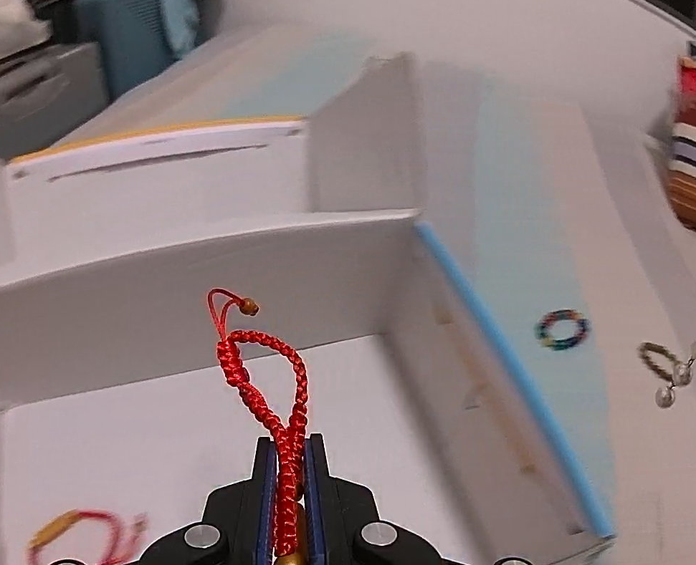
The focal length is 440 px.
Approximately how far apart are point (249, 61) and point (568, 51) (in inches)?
34.15

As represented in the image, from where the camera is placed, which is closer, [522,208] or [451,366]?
[451,366]

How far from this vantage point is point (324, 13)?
1.116 metres

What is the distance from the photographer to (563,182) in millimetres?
733

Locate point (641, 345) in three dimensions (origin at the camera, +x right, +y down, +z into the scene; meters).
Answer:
(0.343, 0.057, 0.426)

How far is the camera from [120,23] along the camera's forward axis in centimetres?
78.7

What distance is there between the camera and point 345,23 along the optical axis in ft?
3.693

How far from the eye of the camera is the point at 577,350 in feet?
1.323

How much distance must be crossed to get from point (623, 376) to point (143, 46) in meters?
1.141

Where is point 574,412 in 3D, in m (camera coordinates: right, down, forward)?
(0.205, 0.106, 0.344)

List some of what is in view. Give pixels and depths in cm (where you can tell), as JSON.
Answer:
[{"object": "thin red string bracelet", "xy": [76, 536]}, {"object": "open white box", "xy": [176, 278], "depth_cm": 25.5}, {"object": "red braided bracelet", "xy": [291, 372]}]

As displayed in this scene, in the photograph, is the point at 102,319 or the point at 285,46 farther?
the point at 285,46

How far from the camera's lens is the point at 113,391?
0.292 meters

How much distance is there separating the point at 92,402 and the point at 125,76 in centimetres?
89.1

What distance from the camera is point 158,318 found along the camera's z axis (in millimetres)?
269

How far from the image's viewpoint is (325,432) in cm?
29.8

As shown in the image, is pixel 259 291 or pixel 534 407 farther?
pixel 259 291

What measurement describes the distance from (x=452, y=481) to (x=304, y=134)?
393mm
